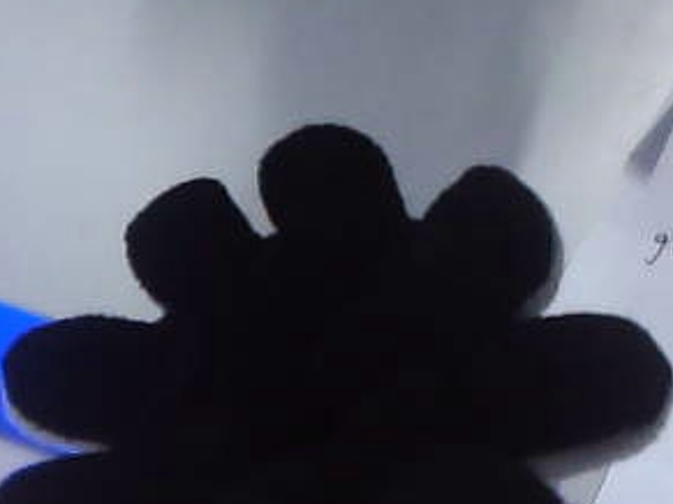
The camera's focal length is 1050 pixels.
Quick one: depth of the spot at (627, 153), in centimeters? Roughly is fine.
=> The depth is 20 cm.
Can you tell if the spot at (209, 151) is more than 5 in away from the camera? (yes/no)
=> Yes
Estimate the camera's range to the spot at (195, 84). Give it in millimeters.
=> Roughly 216 mm.
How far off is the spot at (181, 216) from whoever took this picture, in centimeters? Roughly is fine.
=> The depth is 15 cm.
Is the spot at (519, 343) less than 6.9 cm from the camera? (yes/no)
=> No
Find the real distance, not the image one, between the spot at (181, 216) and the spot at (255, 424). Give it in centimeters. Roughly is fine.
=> Just about 3 cm.
